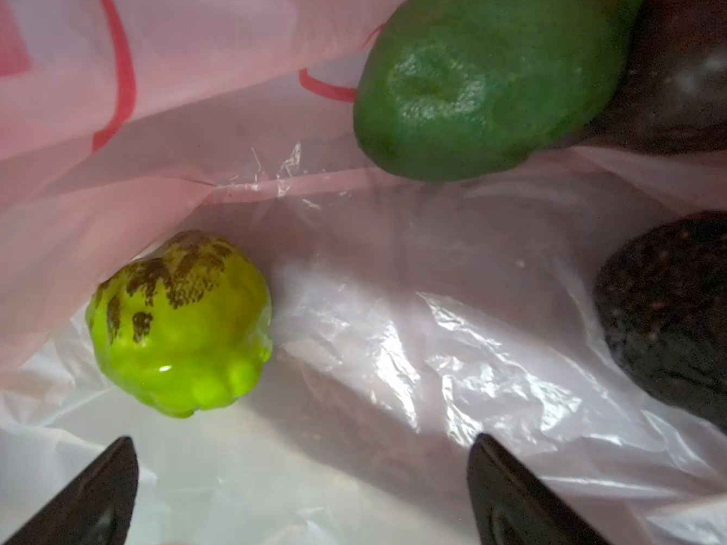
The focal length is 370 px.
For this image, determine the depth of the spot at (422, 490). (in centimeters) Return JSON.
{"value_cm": 19.0}
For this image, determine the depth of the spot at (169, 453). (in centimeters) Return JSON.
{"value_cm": 21.5}
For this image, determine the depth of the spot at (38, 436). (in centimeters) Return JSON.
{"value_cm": 23.3}
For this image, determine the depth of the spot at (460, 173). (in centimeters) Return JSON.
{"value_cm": 14.0}
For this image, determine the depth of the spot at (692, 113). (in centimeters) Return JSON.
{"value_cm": 12.0}
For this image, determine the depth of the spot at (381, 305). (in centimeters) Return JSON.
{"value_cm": 18.3}
